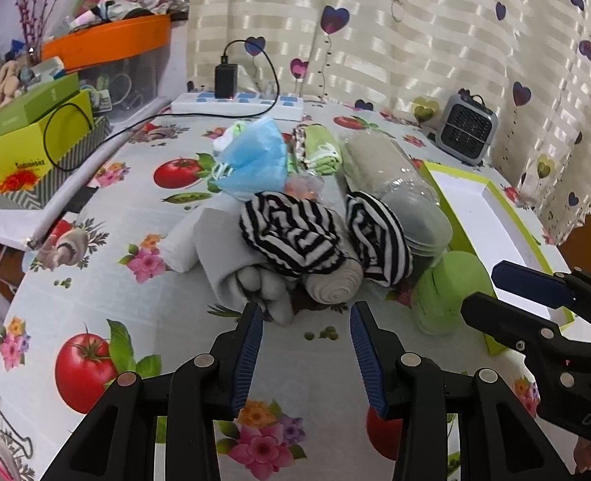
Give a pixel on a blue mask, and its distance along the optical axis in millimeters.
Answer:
(258,154), 220 millimeters

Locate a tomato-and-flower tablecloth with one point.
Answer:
(102, 215)

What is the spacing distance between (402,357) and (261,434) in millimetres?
104

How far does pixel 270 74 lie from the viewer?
0.461 meters

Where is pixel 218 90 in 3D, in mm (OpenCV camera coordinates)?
(-134, -255, 391)

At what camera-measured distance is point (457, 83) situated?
0.426 meters

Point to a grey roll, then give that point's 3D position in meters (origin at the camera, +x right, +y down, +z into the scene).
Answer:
[335, 286], at (0.025, 0.028, 0.162)

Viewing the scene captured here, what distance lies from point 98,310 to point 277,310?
138 millimetres

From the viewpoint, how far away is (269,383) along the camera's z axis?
0.480ft

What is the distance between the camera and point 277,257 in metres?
0.146

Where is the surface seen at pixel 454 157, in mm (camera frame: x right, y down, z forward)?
(308, -162, 437)

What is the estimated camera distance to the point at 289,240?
15.1 cm

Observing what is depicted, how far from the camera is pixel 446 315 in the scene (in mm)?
156

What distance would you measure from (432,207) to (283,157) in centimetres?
13.0

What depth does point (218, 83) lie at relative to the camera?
15.03 inches

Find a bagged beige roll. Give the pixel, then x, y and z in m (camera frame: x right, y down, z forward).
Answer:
(374, 163), at (0.076, -0.074, 0.241)

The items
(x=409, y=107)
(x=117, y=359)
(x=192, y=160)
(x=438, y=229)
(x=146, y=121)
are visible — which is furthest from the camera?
(x=409, y=107)

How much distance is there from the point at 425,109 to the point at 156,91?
0.601 m

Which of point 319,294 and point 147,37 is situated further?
point 147,37

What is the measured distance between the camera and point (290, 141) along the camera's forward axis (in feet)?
1.165

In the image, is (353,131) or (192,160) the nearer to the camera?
(192,160)
